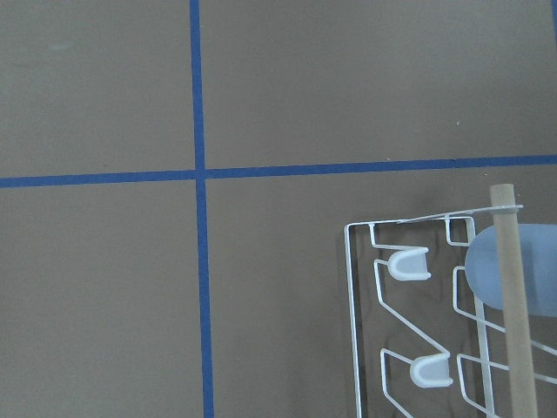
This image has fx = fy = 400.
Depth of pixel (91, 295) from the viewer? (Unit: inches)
Around 16.1 inches
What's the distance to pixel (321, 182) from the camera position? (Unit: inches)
Around 16.8 inches
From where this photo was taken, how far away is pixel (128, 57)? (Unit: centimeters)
Around 43.2 centimeters
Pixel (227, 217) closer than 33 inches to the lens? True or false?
True
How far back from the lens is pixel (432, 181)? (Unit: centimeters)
Around 43.0 centimeters
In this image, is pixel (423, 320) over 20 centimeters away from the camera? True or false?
True
